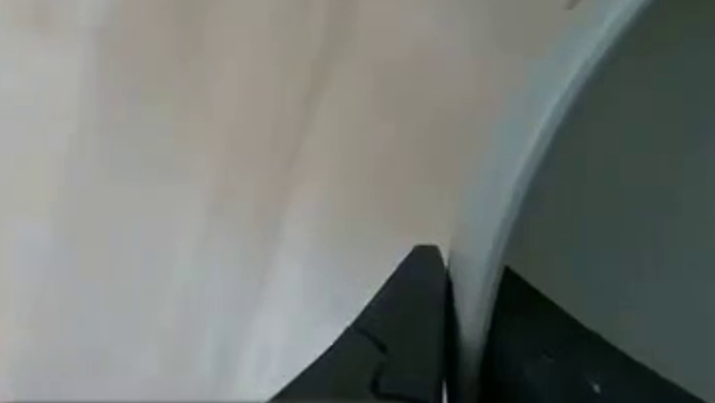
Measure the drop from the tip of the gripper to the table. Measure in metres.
0.097 metres
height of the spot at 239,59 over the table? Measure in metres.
0.000 metres
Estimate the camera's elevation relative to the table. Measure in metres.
0.201 metres
